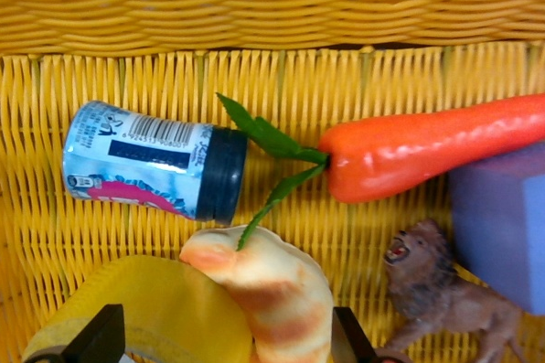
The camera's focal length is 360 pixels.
Prompt: Suppose the image were accidentally flipped top-to-bottom. On which side of centre would the carrot toy then be, right or left?
Response: Right

Prompt: If the image were wrongly displayed as its mirror image, which way would one look from the carrot toy to find the croissant, left or right?
Response: Right

Prompt: Which side of the croissant, left or right from the camera's view, is nearer to the small bottle at (182, 168) for a hand to reach in?
Response: Left

Prompt: If the tape were pushed a little toward the left edge of the frame, would it get farther from the centre?
Response: Yes

Prompt: Which of the tape or the small bottle at (182, 168) has the larger y coordinate if y increases upward in the image?
Response: The small bottle

